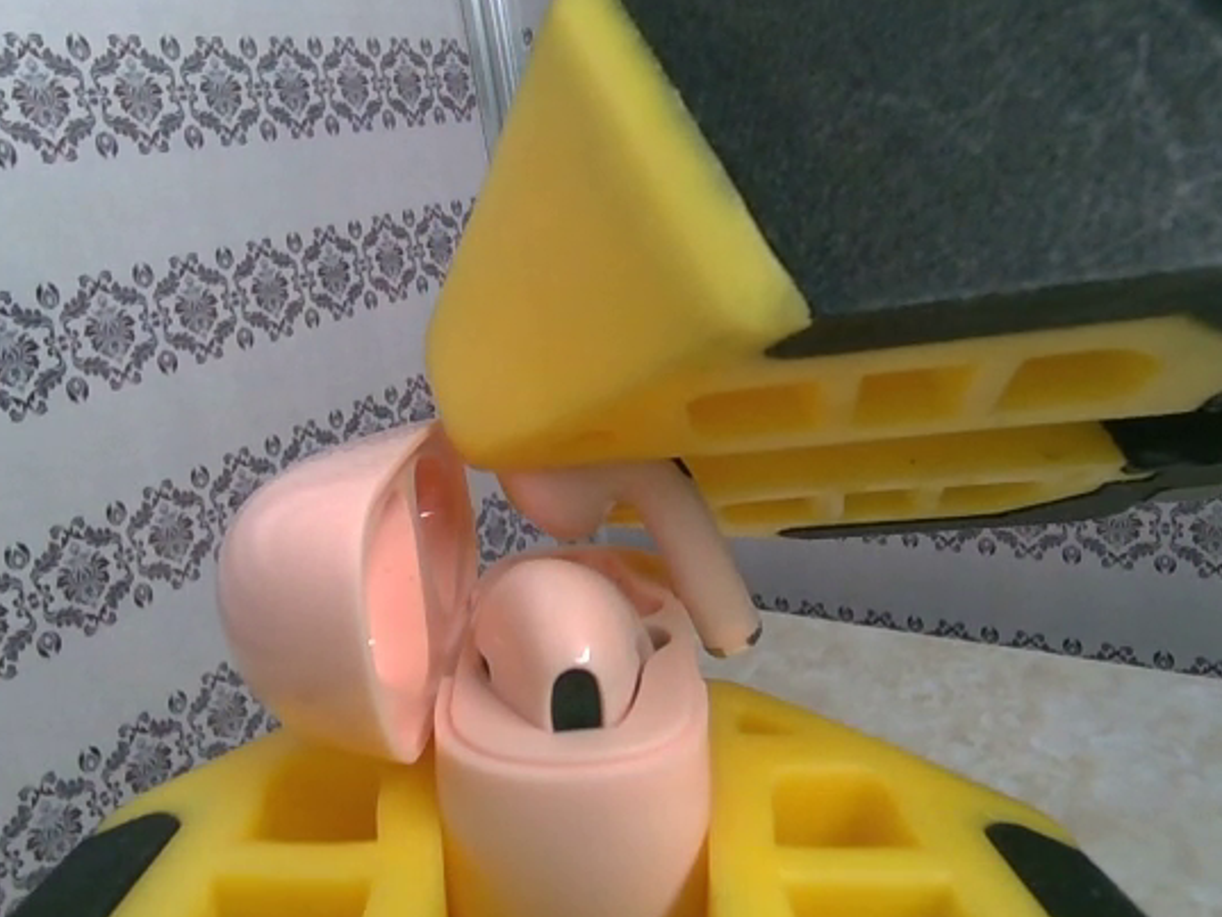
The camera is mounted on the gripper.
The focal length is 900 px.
Question: What's the depth to the pale pink earbud at <560, 640>?
A) 6 centimetres
B) 13 centimetres
Answer: A

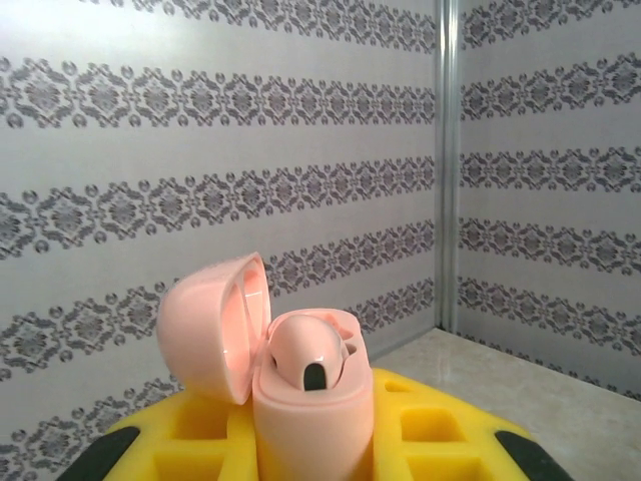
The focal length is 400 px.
Question: What's the depth to the pale pink charging case?
A) 2 centimetres
B) 3 centimetres
C) 4 centimetres
D) 6 centimetres
Answer: D

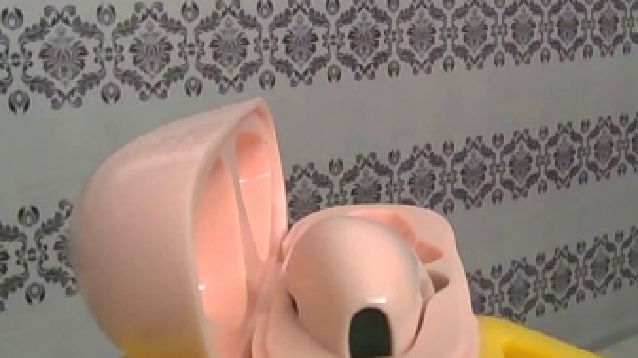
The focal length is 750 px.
Question: What's the depth to the pale pink earbud?
A) 6 centimetres
B) 5 centimetres
C) 9 centimetres
Answer: A

